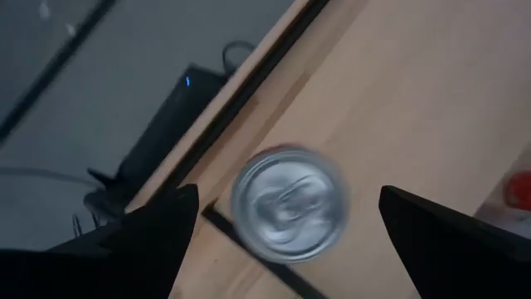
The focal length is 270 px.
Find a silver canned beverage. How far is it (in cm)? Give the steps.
Location: (290, 193)
Edge pixels: (238, 234), (339, 173)
Apparent span = sqrt((339 - 238)^2 + (234 - 173)^2) = 118 px
Physical span ≈ 5.7 cm
Distance = focal length * physical span / apparent span = 270 * 5.7 / 118 = 13.0 cm
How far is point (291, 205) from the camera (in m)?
0.13
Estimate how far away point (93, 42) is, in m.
1.29
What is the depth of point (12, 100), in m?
1.30
